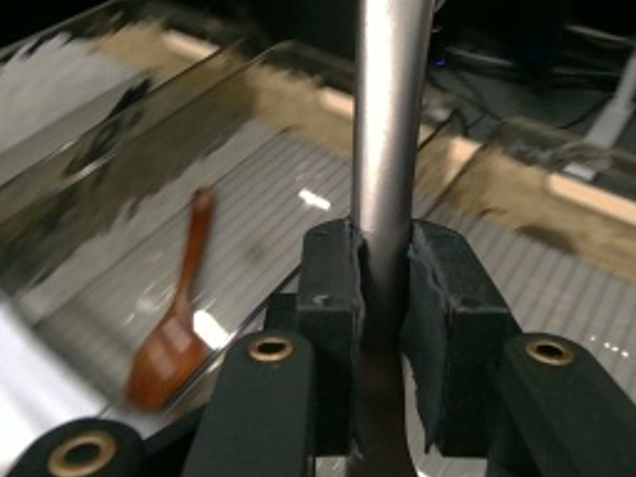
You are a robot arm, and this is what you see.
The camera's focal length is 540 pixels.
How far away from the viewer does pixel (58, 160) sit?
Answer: 32.6 centimetres.
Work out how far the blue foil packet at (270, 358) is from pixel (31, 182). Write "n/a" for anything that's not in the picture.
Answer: n/a
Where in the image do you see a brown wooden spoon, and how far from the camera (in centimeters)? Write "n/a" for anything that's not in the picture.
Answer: (172, 341), 29.5 centimetres
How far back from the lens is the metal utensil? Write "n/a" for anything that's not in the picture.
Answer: 9.3 centimetres.
